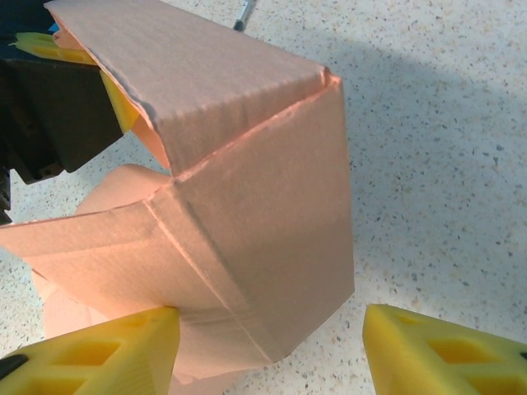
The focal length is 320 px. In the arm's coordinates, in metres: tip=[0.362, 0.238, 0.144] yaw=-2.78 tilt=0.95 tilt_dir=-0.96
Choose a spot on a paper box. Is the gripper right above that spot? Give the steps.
Paper box: pixel (236, 240)
Spot straight below the gripper: (269, 320)
Gap right in the image: about 0.004 m
Gap up in the image: about 0.013 m
Image right, in the arm's axes = (cos(yaw), sin(yaw)) = (cos(-2.78), sin(-2.78)) = (-0.935, -0.354)
Image up, in the arm's axes = (-sin(yaw), cos(yaw)) = (0.354, -0.935)
Move = gap right * image right + gap up * image up = 0.004 * (-0.935, -0.354) + 0.013 * (0.354, -0.935) = (0.001, -0.014) m
New position = tip + move = (0.362, 0.238) + (0.001, -0.014) = (0.363, 0.224) m
Length of the move = sqrt(0.001^2 + (-0.014)^2) = 0.014 m
Lined up (within 0.02 m)? 0.014 < 0.02, so yes
